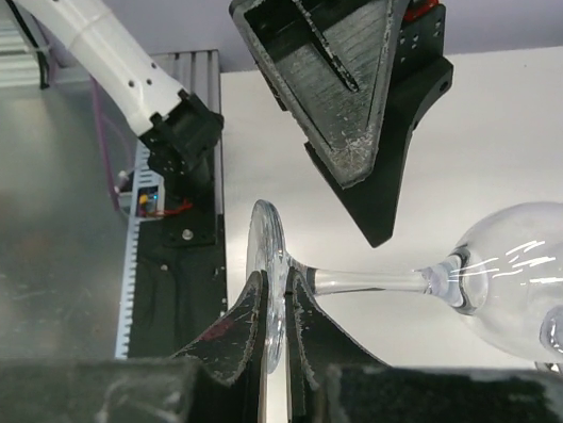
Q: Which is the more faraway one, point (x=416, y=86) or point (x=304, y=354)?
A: point (x=416, y=86)
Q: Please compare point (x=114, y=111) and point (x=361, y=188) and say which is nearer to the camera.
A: point (x=361, y=188)
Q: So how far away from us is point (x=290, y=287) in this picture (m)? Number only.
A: 0.124
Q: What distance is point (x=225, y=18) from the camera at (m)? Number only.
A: 0.731
